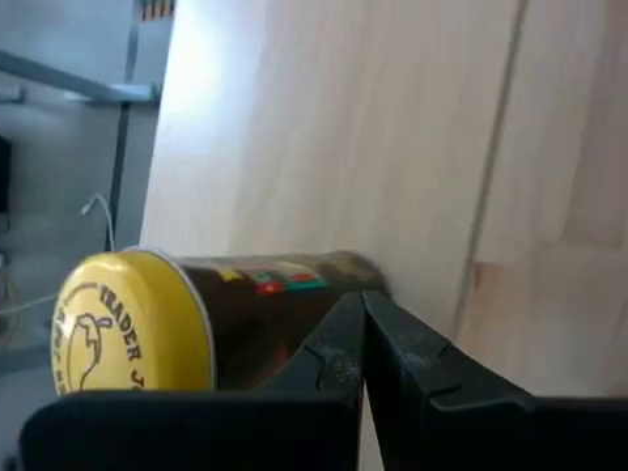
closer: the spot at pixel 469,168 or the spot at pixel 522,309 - The spot at pixel 469,168.
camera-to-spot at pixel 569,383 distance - 0.256 m.
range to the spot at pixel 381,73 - 0.174 m.
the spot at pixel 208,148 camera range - 0.228 m.
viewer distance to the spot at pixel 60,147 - 2.245 m.
